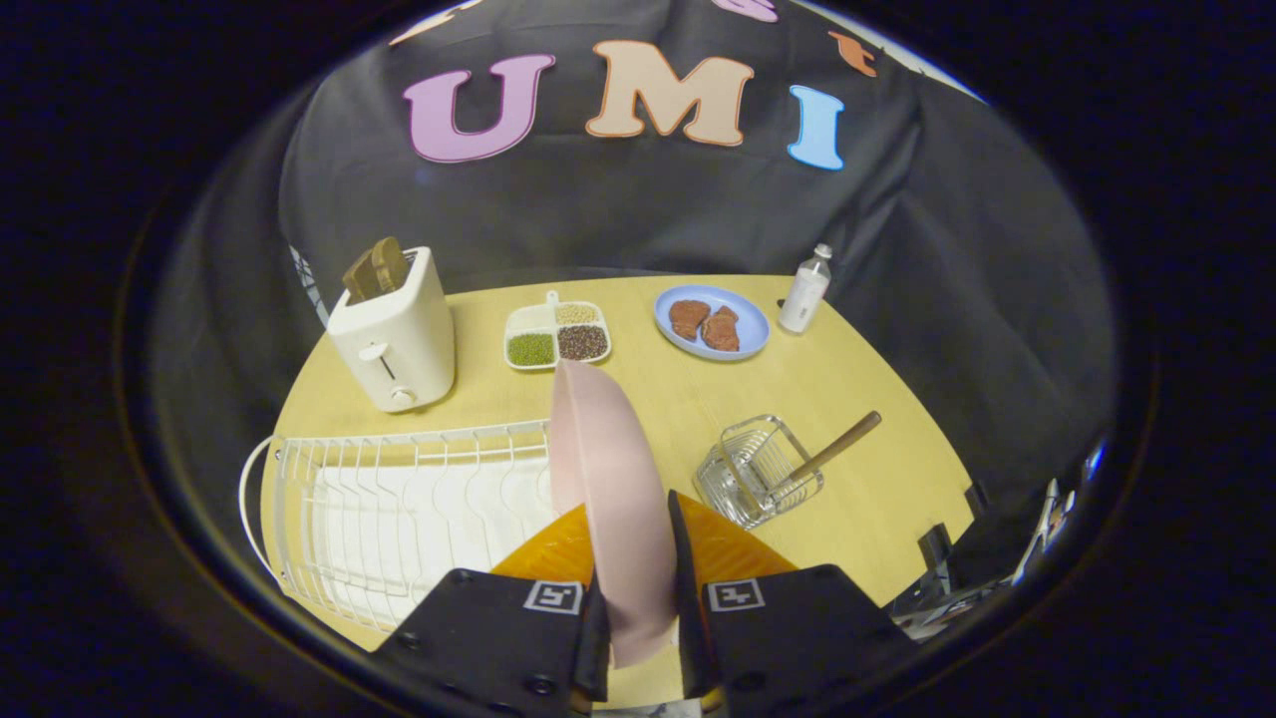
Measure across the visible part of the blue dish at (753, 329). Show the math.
Physical size ≈ 21.5 cm
Opposite edges: (654, 303), (766, 341)
Size in the image = √((766 − 654)² + (341 − 303)²) = 118 px
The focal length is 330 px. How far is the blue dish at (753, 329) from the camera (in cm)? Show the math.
Distance from the camera = focal length × physical size ÷ size in the image = 330 × 21.5 ÷ 118 = 60.1 cm
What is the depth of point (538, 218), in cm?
61.0
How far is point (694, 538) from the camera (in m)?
0.096
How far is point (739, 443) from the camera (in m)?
0.324
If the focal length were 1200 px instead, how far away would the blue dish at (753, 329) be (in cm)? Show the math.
Distance from the camera = focal length × physical size ÷ size in the image = 1200 × 21.5 ÷ 118 = 218.6 cm
